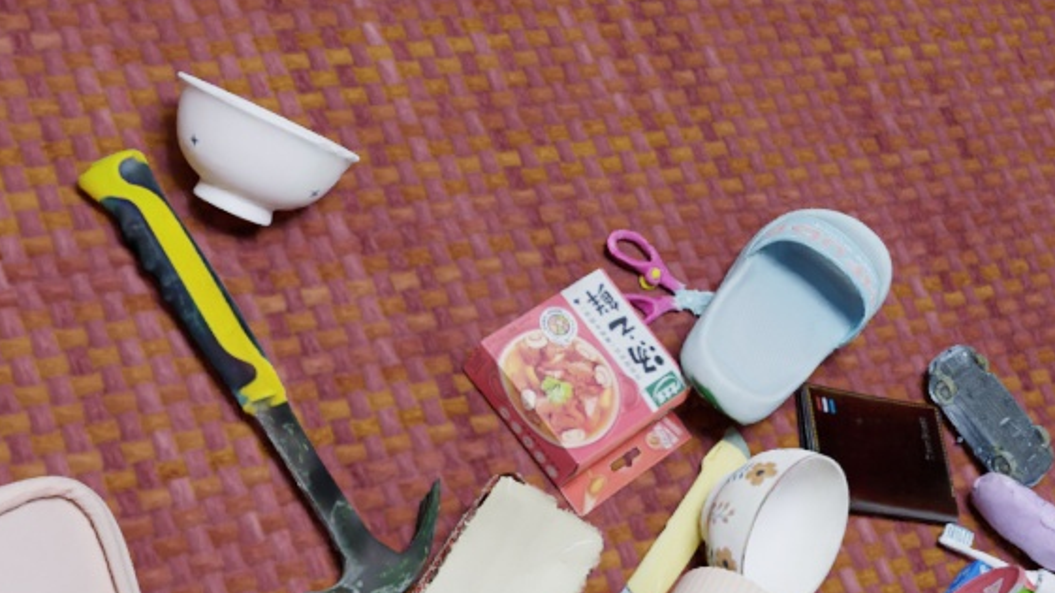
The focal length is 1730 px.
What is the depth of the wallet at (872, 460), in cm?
124.4
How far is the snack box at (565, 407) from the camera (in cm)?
114.1
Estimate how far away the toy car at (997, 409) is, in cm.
128.7
